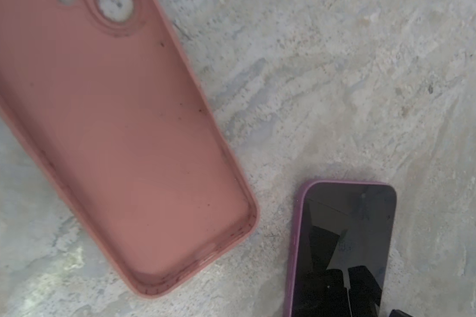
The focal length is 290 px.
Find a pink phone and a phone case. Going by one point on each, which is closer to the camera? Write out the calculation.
Pink phone: at (344, 211), depth ≈ 17.6 cm
Phone case: at (88, 83), depth ≈ 12.4 cm
Compare the depths: 12.4 < 17.6
Closer to the camera: phone case
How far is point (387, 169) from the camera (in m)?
0.196
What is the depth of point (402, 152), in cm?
19.8
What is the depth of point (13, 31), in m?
0.113
